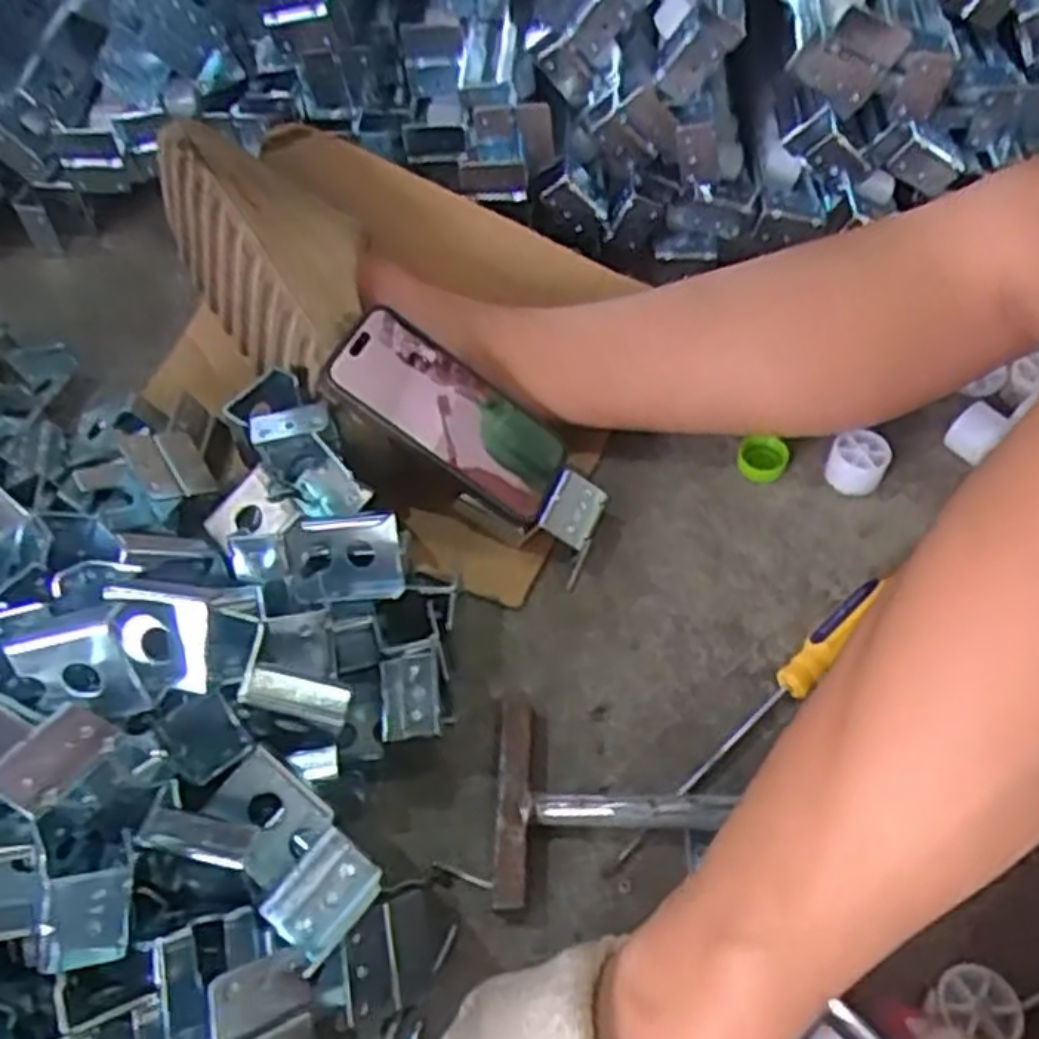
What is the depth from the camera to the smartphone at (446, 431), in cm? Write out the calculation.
Edge pixels: (347, 337), (553, 490)
True size across the view ≈ 15.0 cm
Size in pixels = √((553 − 347)² + (490 − 337)²) = 257 px
Focal length ≈ 950 px
Depth = focal length × true size / size in pixels = 950 × 15.0 / 257 = 55.4 cm
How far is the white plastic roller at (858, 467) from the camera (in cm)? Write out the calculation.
Edge pixels: (825, 463), (891, 463)
True size across the view ≈ 4.1 cm
Size in pixels = 891 − 825 = 66 px
Depth = focal length × true size / size in pixels = 950 × 4.1 / 66 = 59.0 cm
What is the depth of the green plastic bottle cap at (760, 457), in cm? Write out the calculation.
Edge pixels: (736, 459), (790, 459)
True size across the view ≈ 3.4 cm
Size in pixels = 790 − 736 = 54 px
Depth = focal length × true size / size in pixels = 950 × 3.4 / 54 = 59.8 cm
